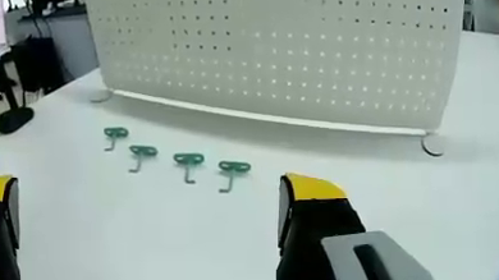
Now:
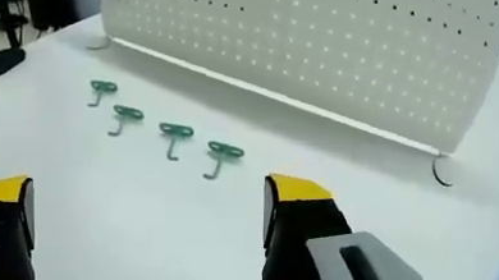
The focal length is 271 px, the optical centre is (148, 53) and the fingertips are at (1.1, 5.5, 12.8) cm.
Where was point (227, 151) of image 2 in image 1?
[236, 167]
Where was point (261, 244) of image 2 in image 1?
[276, 244]
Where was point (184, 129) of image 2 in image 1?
[196, 157]
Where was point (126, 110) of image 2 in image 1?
[141, 149]
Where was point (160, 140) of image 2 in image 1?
[175, 169]
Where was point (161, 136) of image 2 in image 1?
[176, 166]
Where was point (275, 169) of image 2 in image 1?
[289, 170]
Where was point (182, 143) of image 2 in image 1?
[195, 169]
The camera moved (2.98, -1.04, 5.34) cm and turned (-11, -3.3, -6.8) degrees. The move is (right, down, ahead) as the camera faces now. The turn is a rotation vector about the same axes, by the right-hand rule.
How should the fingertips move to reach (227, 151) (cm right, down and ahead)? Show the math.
Same point in image 1: (236, 167)
Lens distortion: too large to triangulate
Depth ~ 28.8 cm
Right of the camera ~ 9.0 cm
Down from the camera ~ 11.2 cm
From the fingertips = (right, down, depth) - fingertips = (9.0, 11.2, 28.8) - (1.1, 5.5, 12.8) = (7.9, 5.7, 16.0) cm
Between the fingers? no
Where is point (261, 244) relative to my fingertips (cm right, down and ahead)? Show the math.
Same point in image 1: (276, 244)
Lens distortion: too large to triangulate
Depth ~ 18.6 cm
Right of the camera ~ 10.3 cm
Down from the camera ~ 17.5 cm
From the fingertips = (right, down, depth) - fingertips = (10.3, 17.5, 18.6) - (1.1, 5.5, 12.8) = (9.2, 12.0, 5.8) cm
Between the fingers? no
